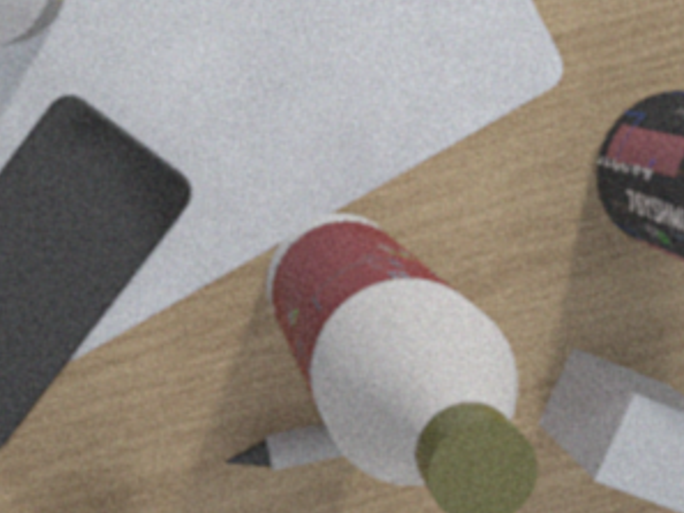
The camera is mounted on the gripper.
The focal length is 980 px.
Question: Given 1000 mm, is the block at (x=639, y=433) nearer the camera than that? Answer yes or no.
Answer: Yes

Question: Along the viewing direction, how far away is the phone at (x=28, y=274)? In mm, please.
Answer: 424 mm

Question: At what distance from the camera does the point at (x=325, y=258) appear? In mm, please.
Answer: 392 mm

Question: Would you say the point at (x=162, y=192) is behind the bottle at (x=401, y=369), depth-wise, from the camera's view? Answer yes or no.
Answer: Yes

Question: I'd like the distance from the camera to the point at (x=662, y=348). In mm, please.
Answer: 505 mm

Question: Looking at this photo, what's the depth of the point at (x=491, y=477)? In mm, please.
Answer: 279 mm

